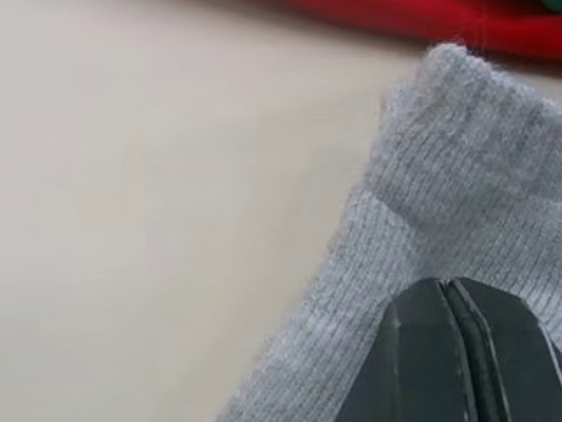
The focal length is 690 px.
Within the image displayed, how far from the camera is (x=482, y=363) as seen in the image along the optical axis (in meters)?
0.07

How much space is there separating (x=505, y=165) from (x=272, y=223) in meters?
0.04

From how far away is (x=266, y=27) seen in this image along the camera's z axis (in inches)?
7.71

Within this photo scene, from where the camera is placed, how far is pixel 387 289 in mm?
94

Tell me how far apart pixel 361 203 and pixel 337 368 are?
0.086 ft

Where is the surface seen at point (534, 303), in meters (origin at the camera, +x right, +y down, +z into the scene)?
(0.039, 0.014, 0.102)

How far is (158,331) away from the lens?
0.11m

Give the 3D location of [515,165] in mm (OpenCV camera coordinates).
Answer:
(37, -7, 106)

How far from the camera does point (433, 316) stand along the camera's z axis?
0.08 m

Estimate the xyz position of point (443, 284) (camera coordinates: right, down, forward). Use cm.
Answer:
(2.1, 0.9, 8.6)

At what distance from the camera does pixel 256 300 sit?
0.11 meters

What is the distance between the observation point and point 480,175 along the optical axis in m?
0.11

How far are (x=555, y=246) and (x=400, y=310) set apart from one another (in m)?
0.04

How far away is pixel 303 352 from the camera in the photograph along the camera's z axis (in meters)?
0.09

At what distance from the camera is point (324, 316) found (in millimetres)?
93
